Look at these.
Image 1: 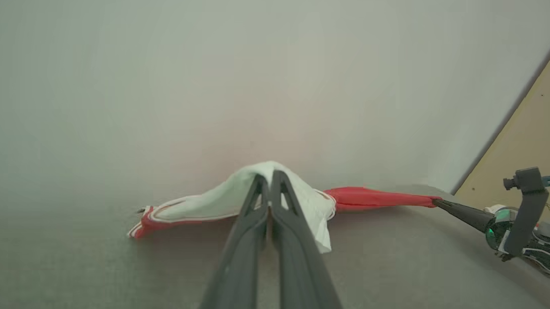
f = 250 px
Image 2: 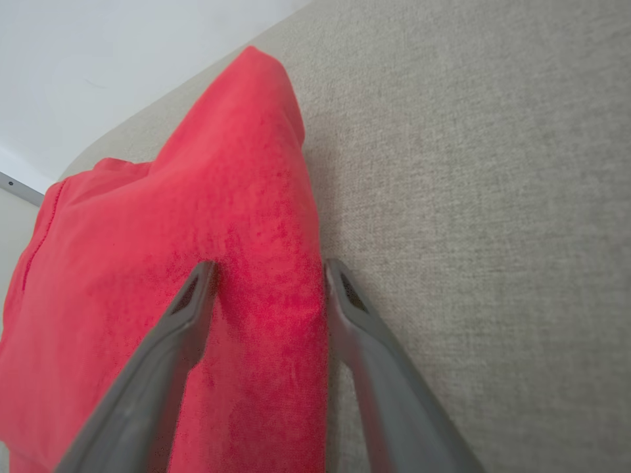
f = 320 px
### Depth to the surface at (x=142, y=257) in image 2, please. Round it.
From the lens, the surface at (x=142, y=257) in image 2 is about 14 cm away.

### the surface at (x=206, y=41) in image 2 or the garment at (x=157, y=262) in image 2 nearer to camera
Checking the surface at (x=206, y=41) in image 2 against the garment at (x=157, y=262) in image 2, the one with less depth is the garment at (x=157, y=262) in image 2.

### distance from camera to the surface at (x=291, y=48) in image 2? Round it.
The distance between the lens and the surface at (x=291, y=48) in image 2 is 25 cm.

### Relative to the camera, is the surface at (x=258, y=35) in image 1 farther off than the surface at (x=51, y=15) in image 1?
Yes.

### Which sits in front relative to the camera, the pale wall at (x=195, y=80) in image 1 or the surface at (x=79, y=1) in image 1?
From the camera's viewpoint, the closer of the pale wall at (x=195, y=80) in image 1 and the surface at (x=79, y=1) in image 1 is the surface at (x=79, y=1) in image 1.

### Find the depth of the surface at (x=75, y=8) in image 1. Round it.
The surface at (x=75, y=8) in image 1 appears at a camera distance of 25 cm.

